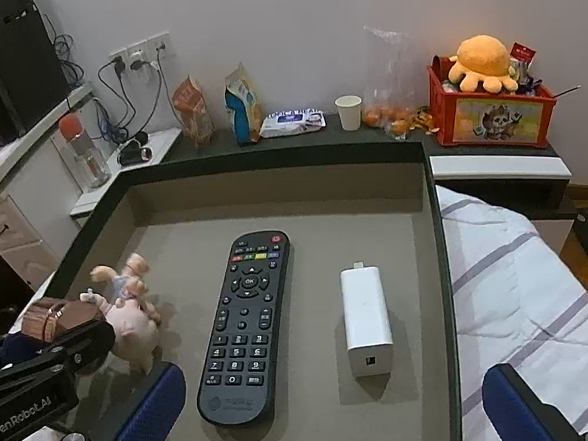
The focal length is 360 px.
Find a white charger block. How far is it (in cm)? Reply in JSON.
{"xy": [368, 335], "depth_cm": 17.3}
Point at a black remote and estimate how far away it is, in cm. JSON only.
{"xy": [237, 381], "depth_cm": 18.6}
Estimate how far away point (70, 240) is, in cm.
90.5
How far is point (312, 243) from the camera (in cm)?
27.3
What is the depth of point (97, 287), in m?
0.258
